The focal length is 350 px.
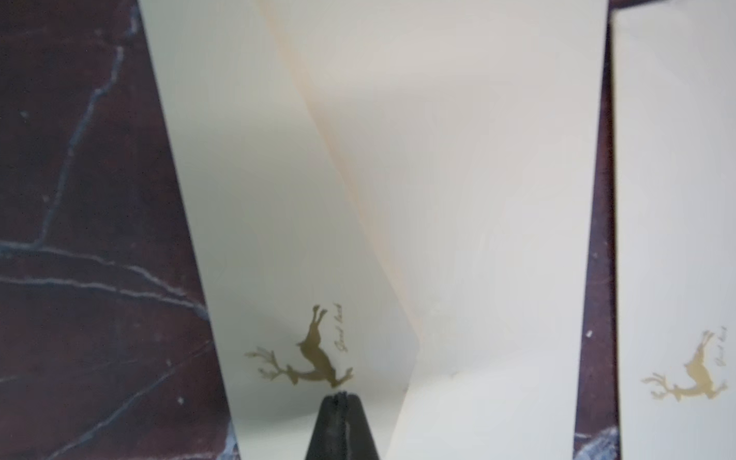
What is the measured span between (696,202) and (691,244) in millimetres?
12

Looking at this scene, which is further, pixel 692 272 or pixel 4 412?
pixel 692 272

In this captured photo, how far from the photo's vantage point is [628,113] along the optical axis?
99 millimetres

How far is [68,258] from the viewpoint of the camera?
0.08m

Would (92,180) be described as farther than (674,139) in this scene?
No

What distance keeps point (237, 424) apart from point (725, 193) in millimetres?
159

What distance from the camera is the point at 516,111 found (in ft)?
0.31

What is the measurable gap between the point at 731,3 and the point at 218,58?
0.13 metres

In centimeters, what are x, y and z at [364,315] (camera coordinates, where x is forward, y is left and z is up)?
(10.3, 0.1, -2.3)

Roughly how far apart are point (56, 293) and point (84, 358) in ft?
0.06

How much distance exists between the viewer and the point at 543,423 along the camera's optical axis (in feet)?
0.41

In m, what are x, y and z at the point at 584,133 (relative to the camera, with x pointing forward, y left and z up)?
(0.098, -0.058, 0.025)

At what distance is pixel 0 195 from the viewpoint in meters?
0.08

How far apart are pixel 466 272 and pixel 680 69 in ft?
0.25

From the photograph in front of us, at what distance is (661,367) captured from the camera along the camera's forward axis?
125 millimetres

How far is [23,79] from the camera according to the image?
0.233 ft

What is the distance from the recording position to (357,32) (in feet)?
0.27

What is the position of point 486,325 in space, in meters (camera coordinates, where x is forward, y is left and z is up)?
(0.110, -0.035, -0.027)

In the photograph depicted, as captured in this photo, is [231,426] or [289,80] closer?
[289,80]

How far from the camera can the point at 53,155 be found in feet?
0.25

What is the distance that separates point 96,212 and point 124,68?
3.4 centimetres
